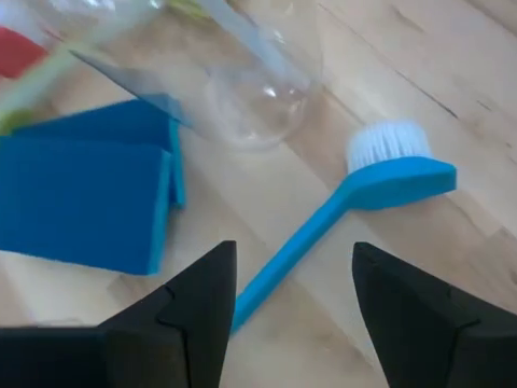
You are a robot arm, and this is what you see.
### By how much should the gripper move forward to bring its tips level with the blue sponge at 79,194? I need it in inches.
2.9 inches from the fingertips.

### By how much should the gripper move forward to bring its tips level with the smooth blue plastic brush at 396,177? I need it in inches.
1.7 inches from the fingertips.

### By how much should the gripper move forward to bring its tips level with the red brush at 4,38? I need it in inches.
5.2 inches from the fingertips.

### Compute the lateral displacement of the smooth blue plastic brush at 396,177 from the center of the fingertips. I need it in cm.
That's 4.5 centimetres right.

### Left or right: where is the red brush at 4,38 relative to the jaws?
Going by the photo, left.

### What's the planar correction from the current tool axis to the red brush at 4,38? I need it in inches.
Shift 6.5 inches left and 2.8 inches up.

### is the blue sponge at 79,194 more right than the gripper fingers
Nope.

